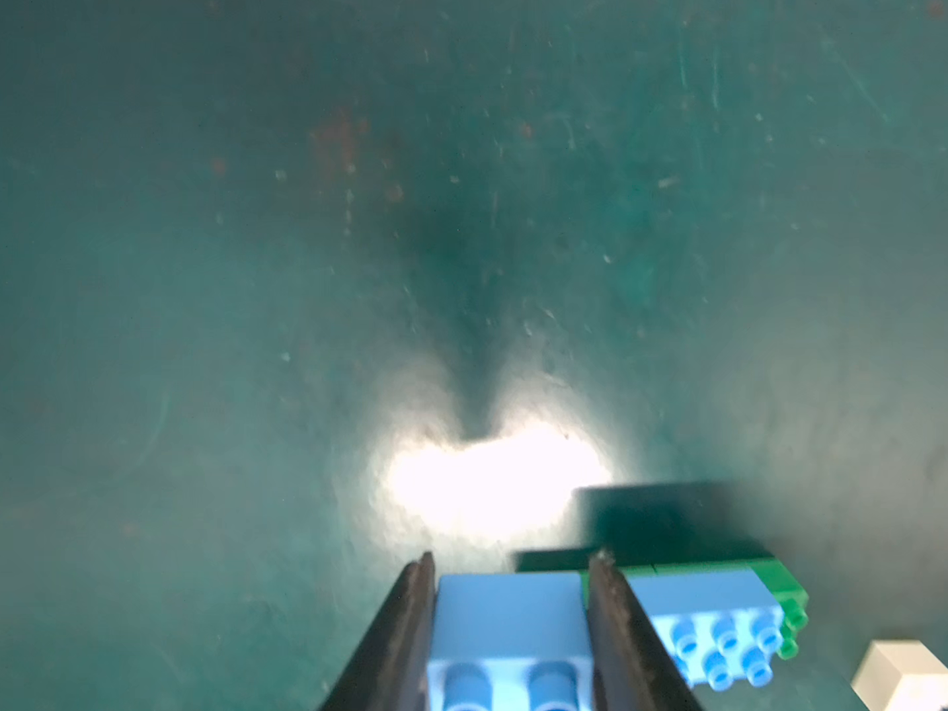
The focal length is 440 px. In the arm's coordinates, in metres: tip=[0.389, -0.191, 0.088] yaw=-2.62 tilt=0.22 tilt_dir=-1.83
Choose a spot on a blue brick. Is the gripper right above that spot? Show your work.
Blue brick: at (510, 661)
Where the gripper would land: (516, 595)
Offset right in the image: about -0.004 m
Offset up in the image: about 0.000 m
Image right, in the arm's axes = (cos(yaw), sin(yaw)) = (cos(-2.62), sin(-2.62)) = (-0.867, -0.498)
Image up, in the arm's axes = (-sin(yaw), cos(yaw)) = (0.498, -0.867)
Move = offset right * image right + offset up * image up = -0.004 * (-0.867, -0.498) + 0.000 * (0.498, -0.867) = (0.003, 0.002) m
Goal = tip + move = (0.389, -0.191) + (0.003, 0.002) = (0.392, -0.189) m
Length of the move = sqrt(0.003^2 + 0.002^2) = 0.004 m
Lined up (within 0.02 m)? 0.004 < 0.02, so yes
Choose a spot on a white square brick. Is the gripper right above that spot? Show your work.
White square brick: at (902, 683)
Where the gripper would land: (516, 595)
Offset right in the image: about 0.207 m
Offset up in the image: about -0.146 m
Image right, in the arm's axes = (cos(yaw), sin(yaw)) = (cos(-2.62), sin(-2.62)) = (-0.867, -0.498)
Image up, in the arm's axes = (-sin(yaw), cos(yaw)) = (0.498, -0.867)
Move = offset right * image right + offset up * image up = 0.207 * (-0.867, -0.498) + (-0.146) * (0.498, -0.867) = (-0.252, 0.023) m
Goal = tip + move = (0.389, -0.191) + (-0.252, 0.023) = (0.137, -0.168) m
Length of the move = sqrt((-0.252)^2 + 0.023^2) = 0.253 m
Lined up (within 0.02 m)? 0.253 >= 0.02, so no
